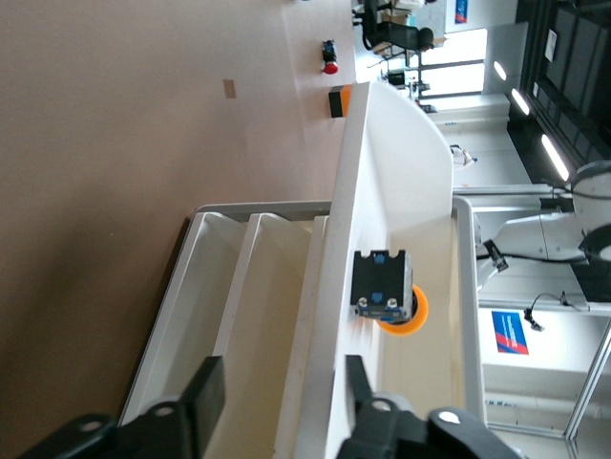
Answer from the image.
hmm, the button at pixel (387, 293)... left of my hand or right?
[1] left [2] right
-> [2] right
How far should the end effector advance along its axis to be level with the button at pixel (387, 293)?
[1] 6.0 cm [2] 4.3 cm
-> [2] 4.3 cm
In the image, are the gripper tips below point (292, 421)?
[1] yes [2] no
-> [2] no
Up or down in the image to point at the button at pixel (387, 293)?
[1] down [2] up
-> [2] up
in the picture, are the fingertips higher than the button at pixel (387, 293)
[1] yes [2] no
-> [2] no
